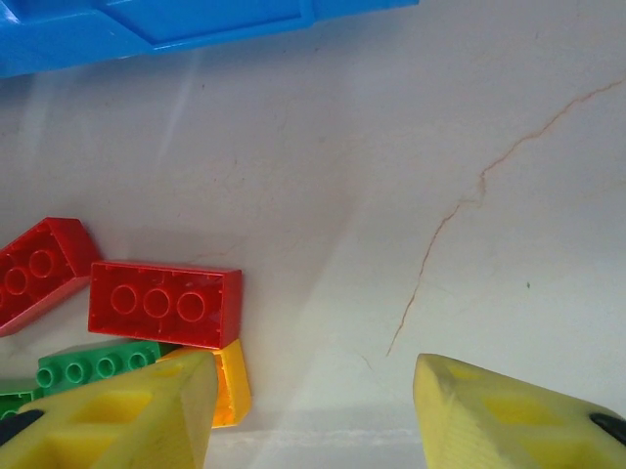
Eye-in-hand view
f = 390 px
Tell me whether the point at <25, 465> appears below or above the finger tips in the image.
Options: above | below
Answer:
below
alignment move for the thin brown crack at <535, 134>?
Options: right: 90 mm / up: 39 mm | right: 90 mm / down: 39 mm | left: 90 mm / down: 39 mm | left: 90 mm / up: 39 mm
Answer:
right: 90 mm / up: 39 mm
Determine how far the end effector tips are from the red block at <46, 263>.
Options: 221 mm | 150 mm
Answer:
150 mm
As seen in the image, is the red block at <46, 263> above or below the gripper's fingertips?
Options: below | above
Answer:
above
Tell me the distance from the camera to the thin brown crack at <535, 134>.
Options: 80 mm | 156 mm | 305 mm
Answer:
156 mm
